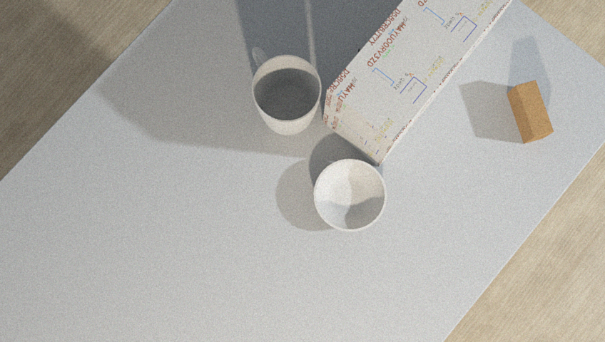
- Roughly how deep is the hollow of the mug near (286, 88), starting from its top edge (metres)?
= 0.099
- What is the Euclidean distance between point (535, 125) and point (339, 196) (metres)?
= 0.269
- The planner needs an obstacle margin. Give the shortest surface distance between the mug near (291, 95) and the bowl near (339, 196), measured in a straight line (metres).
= 0.060
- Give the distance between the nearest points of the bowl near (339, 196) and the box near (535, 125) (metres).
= 0.199
